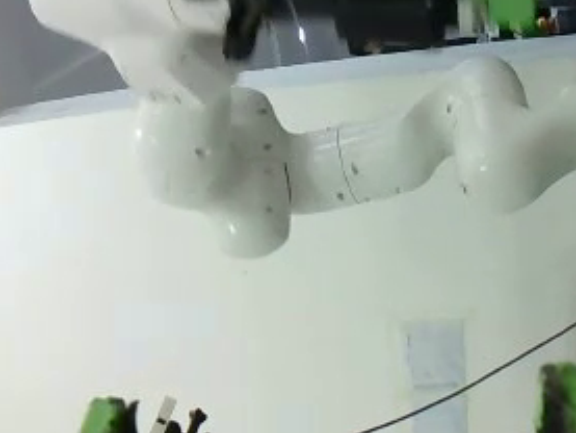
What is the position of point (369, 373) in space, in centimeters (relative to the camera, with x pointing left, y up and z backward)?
(-24.4, -48.2, -225.1)

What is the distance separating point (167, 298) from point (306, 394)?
530 millimetres

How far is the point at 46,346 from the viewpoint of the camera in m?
2.323

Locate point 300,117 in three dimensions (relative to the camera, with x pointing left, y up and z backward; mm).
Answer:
(-32, 260, -1964)

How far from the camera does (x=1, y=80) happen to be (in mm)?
2266

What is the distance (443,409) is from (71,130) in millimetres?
1406

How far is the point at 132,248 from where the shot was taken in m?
2.141

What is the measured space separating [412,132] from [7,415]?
2.118m

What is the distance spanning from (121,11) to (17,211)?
1822 mm

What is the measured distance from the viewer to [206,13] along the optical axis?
42.7 centimetres

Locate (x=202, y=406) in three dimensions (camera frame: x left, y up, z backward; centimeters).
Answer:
(28.0, -61.4, -235.9)

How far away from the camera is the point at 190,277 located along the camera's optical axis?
2.160 m

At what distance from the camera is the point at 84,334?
228.5 centimetres

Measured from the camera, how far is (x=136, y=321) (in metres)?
2.244

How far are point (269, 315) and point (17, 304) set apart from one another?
808 mm

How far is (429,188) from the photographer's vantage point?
1974mm

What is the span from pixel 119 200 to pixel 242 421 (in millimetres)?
830

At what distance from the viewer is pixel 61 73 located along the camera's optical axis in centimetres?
263.1
